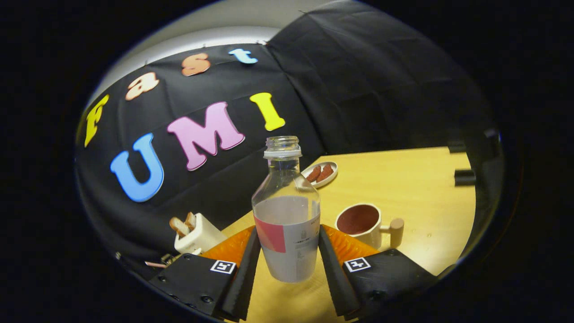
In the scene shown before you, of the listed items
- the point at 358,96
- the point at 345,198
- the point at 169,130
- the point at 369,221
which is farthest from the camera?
the point at 358,96

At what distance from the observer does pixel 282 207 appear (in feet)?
0.341

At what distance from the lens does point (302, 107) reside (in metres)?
1.153

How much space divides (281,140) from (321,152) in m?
1.120

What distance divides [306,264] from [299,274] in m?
0.021

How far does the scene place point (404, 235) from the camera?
203mm

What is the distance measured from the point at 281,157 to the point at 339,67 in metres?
1.170

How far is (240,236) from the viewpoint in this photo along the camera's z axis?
0.116 m

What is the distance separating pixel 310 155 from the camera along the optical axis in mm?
1109

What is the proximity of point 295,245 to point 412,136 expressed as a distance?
112.6 cm

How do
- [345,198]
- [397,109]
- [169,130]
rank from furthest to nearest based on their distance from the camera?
[397,109], [169,130], [345,198]

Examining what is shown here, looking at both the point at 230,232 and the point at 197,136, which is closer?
the point at 230,232

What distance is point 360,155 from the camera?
0.690 metres

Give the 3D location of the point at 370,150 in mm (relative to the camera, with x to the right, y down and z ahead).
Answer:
(637, -157, 1058)

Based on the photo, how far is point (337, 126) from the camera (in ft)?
3.705

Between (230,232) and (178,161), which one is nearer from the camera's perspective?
(230,232)

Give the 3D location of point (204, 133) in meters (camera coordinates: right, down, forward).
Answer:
(-0.446, -0.200, 0.644)

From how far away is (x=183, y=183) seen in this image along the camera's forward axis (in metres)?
0.546

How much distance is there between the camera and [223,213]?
2.107 feet

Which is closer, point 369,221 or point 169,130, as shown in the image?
point 369,221

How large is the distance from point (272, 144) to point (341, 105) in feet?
3.657

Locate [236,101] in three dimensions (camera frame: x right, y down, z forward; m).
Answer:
(-0.340, -0.471, 0.781)

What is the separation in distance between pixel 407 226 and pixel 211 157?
2.655ft
